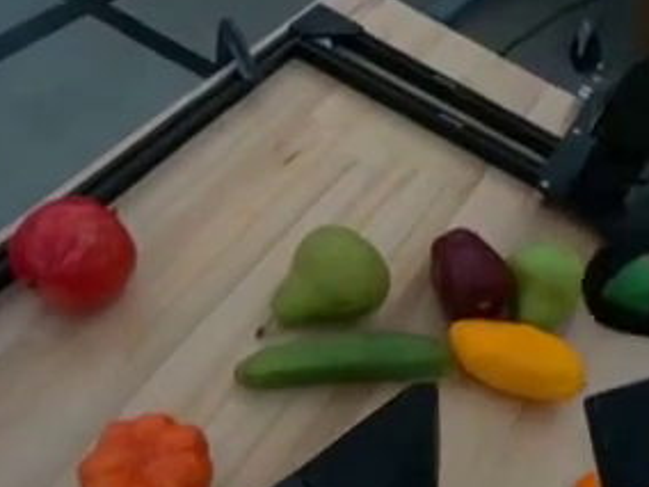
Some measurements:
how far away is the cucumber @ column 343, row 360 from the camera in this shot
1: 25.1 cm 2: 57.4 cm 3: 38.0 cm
2

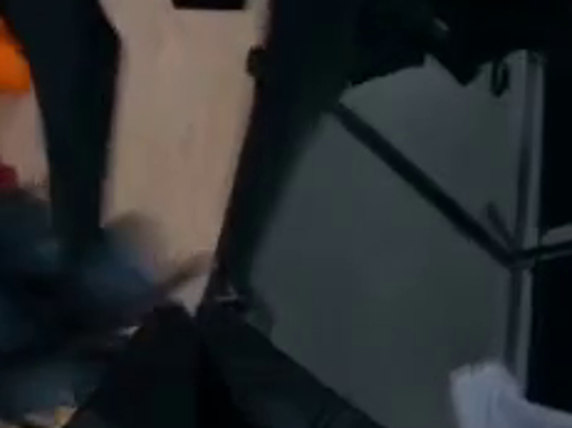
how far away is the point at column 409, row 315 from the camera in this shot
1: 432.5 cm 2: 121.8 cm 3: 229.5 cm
3

